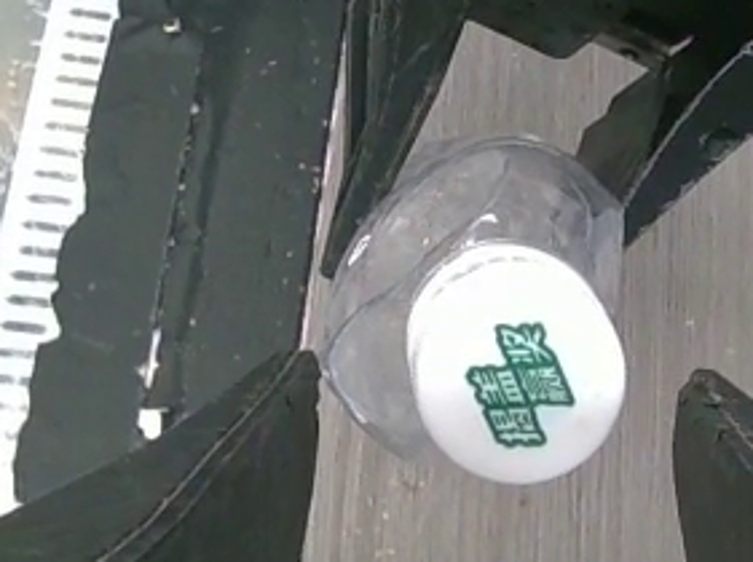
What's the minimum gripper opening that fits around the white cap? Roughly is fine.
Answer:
About 3 cm.
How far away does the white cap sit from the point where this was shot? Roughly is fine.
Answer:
About 14 cm.
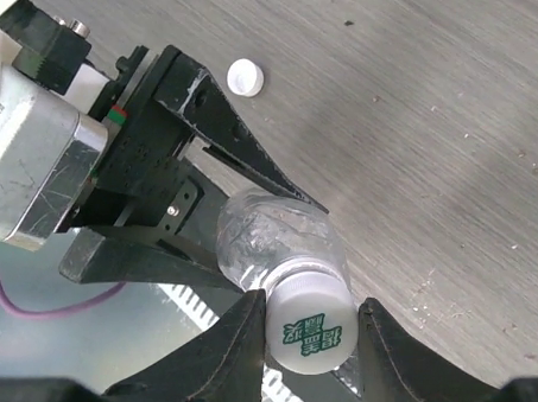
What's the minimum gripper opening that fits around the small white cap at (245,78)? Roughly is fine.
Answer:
About 3 cm.
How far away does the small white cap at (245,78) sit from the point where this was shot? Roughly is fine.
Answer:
About 41 cm.
